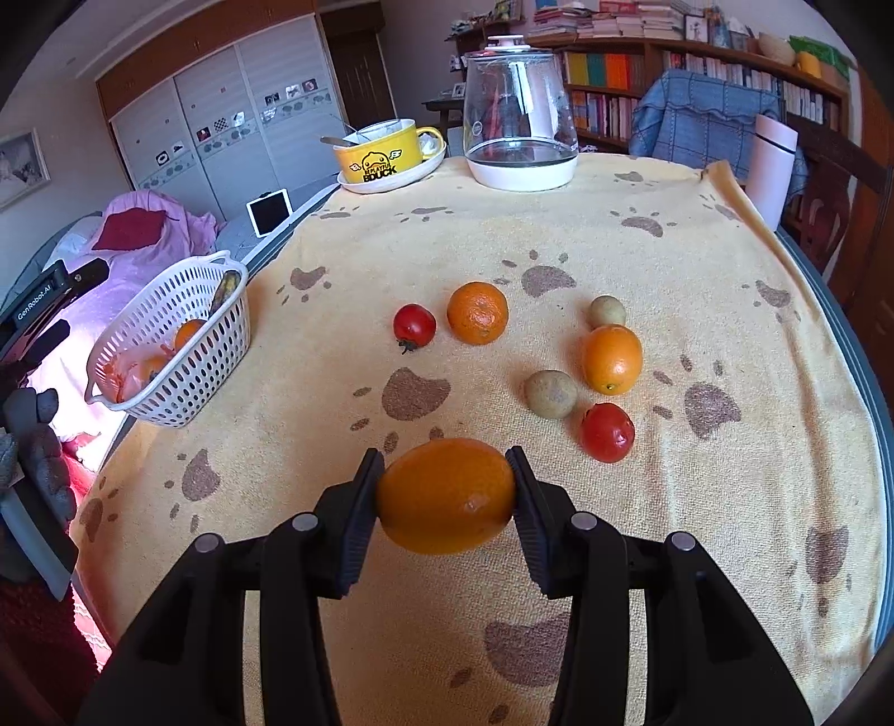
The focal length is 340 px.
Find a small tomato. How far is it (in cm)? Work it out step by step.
Position in the image: (414, 325)
Opposite edges: (406, 305), (422, 347)
Size in pixels = sqrt((422 - 406)^2 + (347 - 305)^2) = 45 px
Real size ≈ 3.0 cm
Distance = focal length * real size / size in pixels = 340 * 3.0 / 45 = 22.7 cm
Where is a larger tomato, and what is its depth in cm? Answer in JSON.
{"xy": [607, 431], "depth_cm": 14.9}
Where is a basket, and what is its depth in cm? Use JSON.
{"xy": [185, 347], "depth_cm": 18.4}
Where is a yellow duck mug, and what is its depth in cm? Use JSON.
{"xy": [380, 154], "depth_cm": 41.7}
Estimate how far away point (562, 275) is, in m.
0.262
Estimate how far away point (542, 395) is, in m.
0.172
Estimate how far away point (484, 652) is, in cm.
11.0
